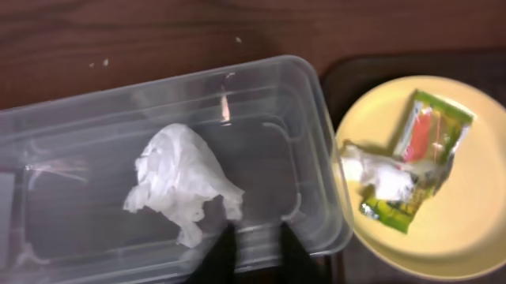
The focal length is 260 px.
Seen from the wrist camera, the yellow plate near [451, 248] is offset from the fingertips by 18 centimeters right.
Along where the gripper points, the separation between its tips and the yellow plate is 10 centimeters.
Seen from the wrist camera, the yellow plate sits off the gripper axis vertically, at 12 centimeters down.
